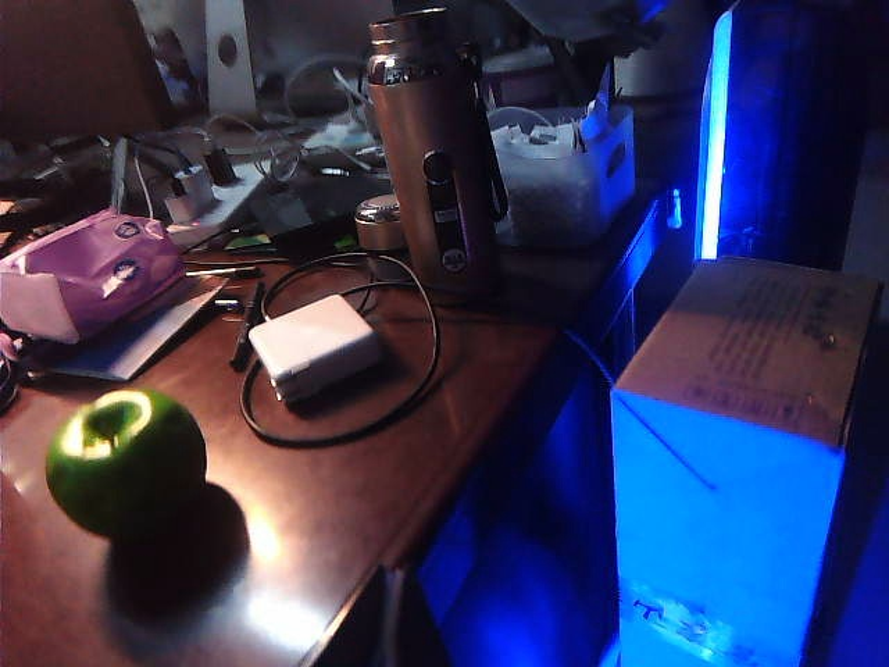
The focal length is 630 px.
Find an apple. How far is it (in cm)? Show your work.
Position in the image: (128, 457)
Edge pixels: (78, 410), (174, 513)
Size in pixels = √((174 − 78)² + (513 − 410)²) = 141 px
Actual size ≈ 7.9 cm
Distance = focal length × actual size / size in pixels = 630 × 7.9 / 141 = 35.3 cm
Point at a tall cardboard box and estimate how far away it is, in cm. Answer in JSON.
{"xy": [729, 403], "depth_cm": 32.9}
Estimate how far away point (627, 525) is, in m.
0.404
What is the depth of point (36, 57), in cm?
75.9
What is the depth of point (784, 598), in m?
0.359
